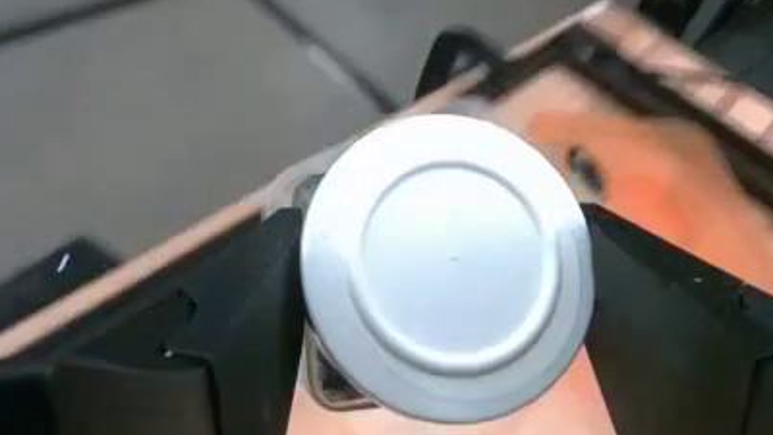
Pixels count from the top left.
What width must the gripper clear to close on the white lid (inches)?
1.7
